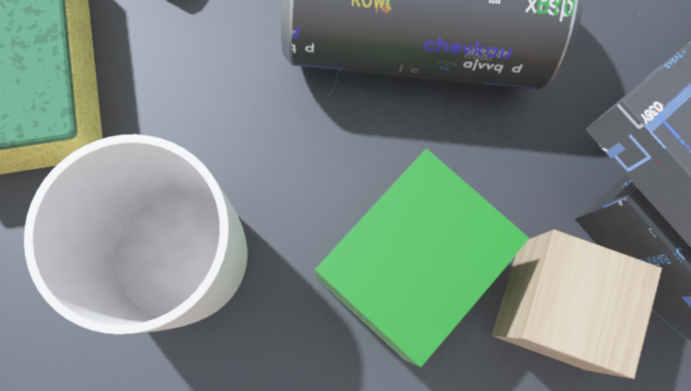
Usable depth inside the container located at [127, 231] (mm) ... 77
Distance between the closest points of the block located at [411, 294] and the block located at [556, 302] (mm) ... 9
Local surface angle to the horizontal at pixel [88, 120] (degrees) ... 90
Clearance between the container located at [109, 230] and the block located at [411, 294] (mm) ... 30
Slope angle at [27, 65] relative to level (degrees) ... 0
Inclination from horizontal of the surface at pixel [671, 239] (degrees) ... 0
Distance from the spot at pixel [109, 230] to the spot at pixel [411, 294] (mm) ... 135
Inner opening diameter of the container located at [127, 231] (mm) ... 62
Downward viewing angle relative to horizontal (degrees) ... 78
